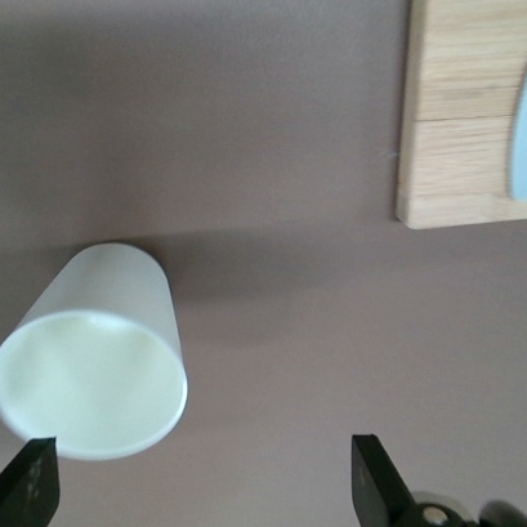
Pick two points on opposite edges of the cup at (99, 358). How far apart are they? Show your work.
Physical size ≈ 7.6 cm
Edges: (34, 305), (177, 421)
Size in the image = √((177 - 34)² + (421 - 305)²) = 184 px
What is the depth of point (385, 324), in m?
0.297
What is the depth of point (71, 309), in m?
0.187
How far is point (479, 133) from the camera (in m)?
0.240
